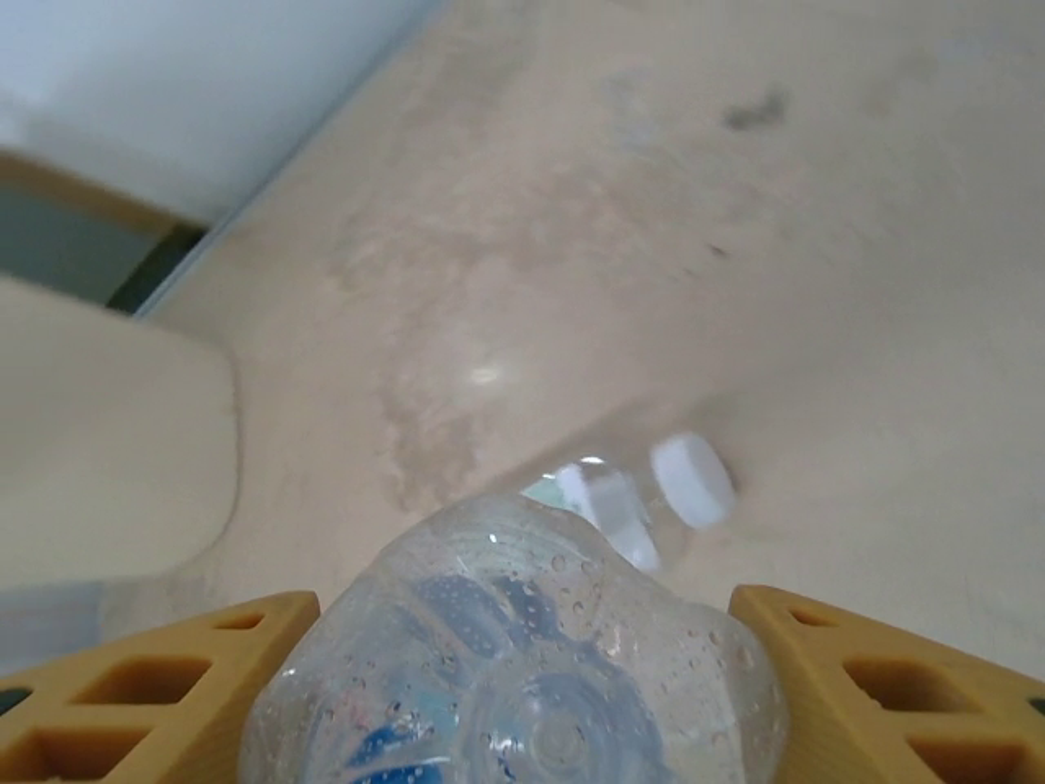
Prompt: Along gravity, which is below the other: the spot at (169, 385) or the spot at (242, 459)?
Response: spot at (242, 459)

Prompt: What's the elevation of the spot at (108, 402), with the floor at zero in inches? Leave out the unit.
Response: 4.5

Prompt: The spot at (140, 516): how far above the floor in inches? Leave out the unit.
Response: 3.0

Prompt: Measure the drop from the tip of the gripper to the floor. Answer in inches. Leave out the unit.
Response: 8.6

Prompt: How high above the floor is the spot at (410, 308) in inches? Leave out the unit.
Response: 0.0

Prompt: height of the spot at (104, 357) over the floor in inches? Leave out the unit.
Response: 4.6

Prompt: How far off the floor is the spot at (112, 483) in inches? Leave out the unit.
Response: 4.1

